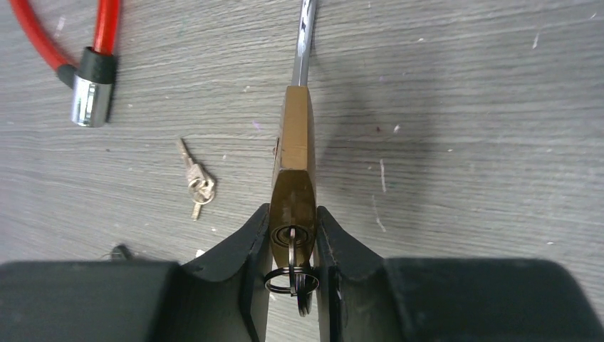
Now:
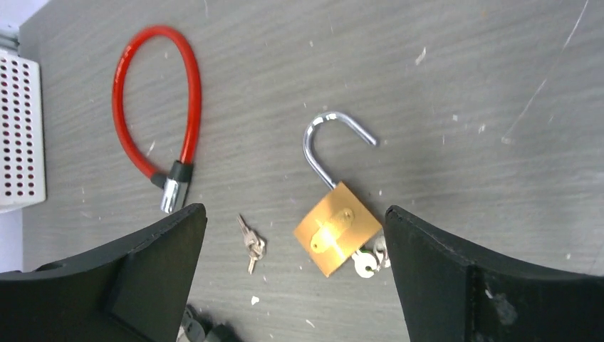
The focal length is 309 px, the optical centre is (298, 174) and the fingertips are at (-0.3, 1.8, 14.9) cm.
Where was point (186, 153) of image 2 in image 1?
[103, 37]
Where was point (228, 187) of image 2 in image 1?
[166, 95]
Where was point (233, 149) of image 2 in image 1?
[172, 35]
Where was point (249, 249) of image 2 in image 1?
[193, 189]
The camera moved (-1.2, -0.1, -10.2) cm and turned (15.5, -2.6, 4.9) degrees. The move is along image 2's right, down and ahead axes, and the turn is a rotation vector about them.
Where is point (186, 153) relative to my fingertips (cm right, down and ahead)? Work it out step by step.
In image 1: (103, 37)
Lens distortion: small
With the camera's turn undone = (103, 37) rotated by (-15.5, 2.6, -4.9) degrees = (128, 145)
Shift in x = 128 - 186 = -58 px
Pixels from centre = 128 - 298 = -170 px
Depth = (focal length × move right - pixels from centre × move ahead) / shift = (309 × (-1.2) - (-170) × (-10.2)) / (-58) = (-370.8 - 1734) / (-58) = -2104.8 / (-58) = 36.3 cm
Right of the camera = (x - centre x) × depth / focal length = (186 - 298) × 36.3 / 309 = -13.2 cm
Down from the camera = (y - centre y) × depth / focal length = (153 - 174) × 36.3 / 309 = -2.5 cm
Offset = (right, down, depth) - fingertips = (-13.2, -2.5, 36.3) - (-0.3, 1.8, 14.9) = (-12.9, -4.3, 21.4) cm
Between the fingers? no
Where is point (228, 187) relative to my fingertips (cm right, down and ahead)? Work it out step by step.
In image 1: (166, 95)
Lens distortion: small
With the camera's turn undone = (166, 95) rotated by (-15.5, 2.6, -4.9) degrees = (183, 191)
Shift in x = 183 - 228 = -45 px
Pixels from centre = 183 - 298 = -115 px
Depth = (focal length × move right - pixels from centre × move ahead) / shift = (309 × (-1.2) - (-115) × (-10.2)) / (-45) = (-370.8 - 1173) / (-45) = -1543.8 / (-45) = 34.3 cm
Right of the camera = (x - centre x) × depth / focal length = (228 - 298) × 34.3 / 309 = -7.8 cm
Down from the camera = (y - centre y) × depth / focal length = (187 - 174) × 34.3 / 309 = 1.4 cm
Offset = (right, down, depth) - fingertips = (-7.8, 1.4, 34.3) - (-0.3, 1.8, 14.9) = (-7.5, -0.4, 19.4) cm
Between the fingers? no
